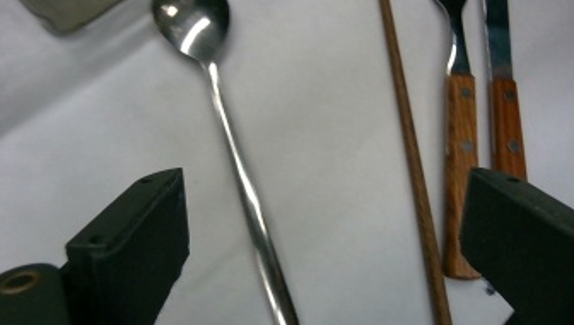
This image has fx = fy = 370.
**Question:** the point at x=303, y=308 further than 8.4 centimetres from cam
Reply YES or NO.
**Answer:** YES

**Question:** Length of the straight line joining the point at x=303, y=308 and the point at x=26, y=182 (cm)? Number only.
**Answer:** 13.2

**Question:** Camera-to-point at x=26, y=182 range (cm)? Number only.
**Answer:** 16.1

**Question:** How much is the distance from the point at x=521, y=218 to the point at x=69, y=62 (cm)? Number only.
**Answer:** 19.0

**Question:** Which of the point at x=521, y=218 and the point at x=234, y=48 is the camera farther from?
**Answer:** point at x=234, y=48

